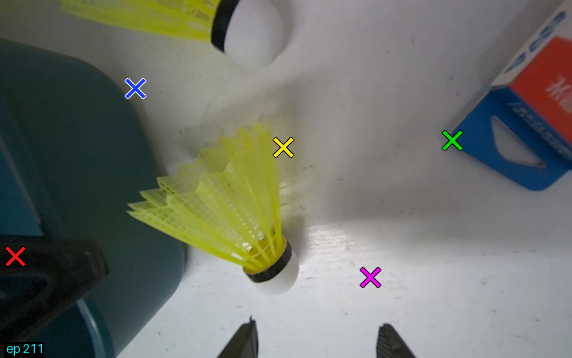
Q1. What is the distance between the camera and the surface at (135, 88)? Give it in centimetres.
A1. 14.6 centimetres

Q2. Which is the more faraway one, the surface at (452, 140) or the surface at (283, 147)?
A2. The surface at (283, 147)

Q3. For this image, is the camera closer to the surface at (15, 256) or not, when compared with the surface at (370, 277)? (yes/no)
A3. Yes

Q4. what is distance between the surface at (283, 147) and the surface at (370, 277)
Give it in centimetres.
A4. 8.0 centimetres

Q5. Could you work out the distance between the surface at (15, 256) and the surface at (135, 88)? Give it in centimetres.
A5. 9.0 centimetres

